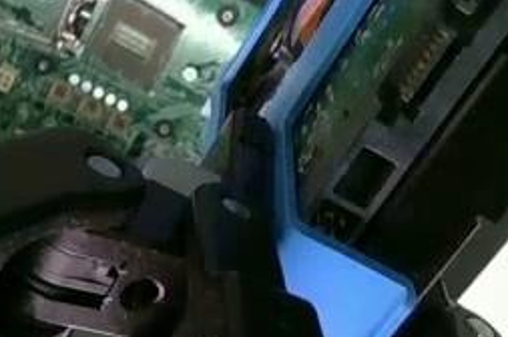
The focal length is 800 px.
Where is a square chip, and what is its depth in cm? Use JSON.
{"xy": [133, 43], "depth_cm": 43.1}
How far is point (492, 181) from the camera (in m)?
0.126
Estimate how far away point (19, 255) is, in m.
0.102
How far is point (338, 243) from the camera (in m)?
0.126
